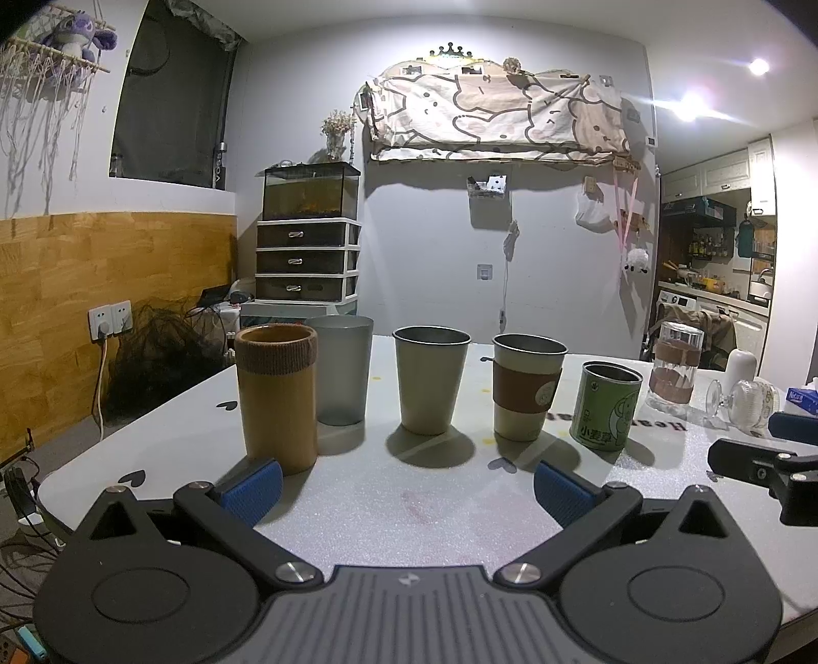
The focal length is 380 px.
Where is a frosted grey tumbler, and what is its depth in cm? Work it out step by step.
Position in the image: (345, 337)
Endpoints: (338, 315), (352, 424)
Size in pixels = √((352 - 338)² + (424 - 315)²) = 110 px
Real size ≈ 11.4 cm
Distance from the camera = focal length × real size / size in pixels = 380 × 11.4 / 110 = 39.4 cm
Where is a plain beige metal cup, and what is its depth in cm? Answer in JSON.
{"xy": [430, 353], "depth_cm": 34.5}
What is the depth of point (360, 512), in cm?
26.0
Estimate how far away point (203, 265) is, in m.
1.14
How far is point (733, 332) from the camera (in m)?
1.04
